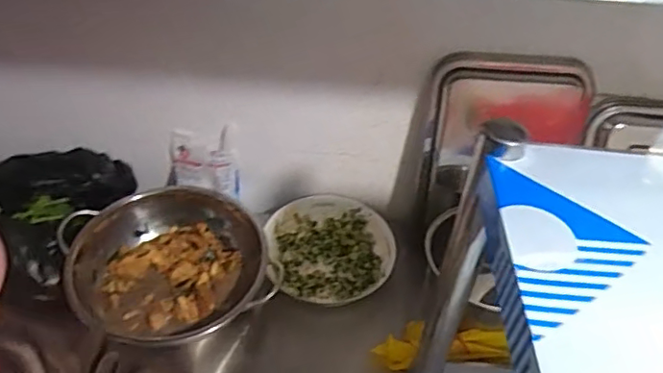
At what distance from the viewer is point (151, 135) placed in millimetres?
900

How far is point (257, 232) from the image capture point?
0.88 metres

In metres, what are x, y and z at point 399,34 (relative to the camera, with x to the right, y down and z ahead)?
(0.084, -0.190, 0.720)

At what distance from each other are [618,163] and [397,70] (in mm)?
348

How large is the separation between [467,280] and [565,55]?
372 mm

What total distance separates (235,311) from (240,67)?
325mm

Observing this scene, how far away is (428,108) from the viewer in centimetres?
81.9

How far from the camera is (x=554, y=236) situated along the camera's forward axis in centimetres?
41.6

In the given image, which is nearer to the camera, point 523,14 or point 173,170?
point 523,14

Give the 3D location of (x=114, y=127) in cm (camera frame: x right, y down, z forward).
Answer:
(-33.6, -9.2, 89.7)

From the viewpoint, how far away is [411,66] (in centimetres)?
77.1

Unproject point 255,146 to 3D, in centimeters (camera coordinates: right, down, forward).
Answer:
(-11.8, -6.2, 89.2)

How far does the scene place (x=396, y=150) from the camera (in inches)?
34.58

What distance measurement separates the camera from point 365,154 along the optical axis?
88.8 centimetres

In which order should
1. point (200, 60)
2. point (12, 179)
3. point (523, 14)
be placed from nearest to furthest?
1. point (523, 14)
2. point (200, 60)
3. point (12, 179)

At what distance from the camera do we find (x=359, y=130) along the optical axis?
2.808ft

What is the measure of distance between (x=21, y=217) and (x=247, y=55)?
41.6 cm

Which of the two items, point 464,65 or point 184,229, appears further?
point 184,229

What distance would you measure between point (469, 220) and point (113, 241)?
0.54m

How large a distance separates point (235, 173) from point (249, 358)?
285 millimetres

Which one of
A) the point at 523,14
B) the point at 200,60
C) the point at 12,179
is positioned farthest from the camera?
the point at 12,179

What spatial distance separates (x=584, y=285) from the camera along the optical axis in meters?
0.38

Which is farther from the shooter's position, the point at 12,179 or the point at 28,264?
the point at 12,179
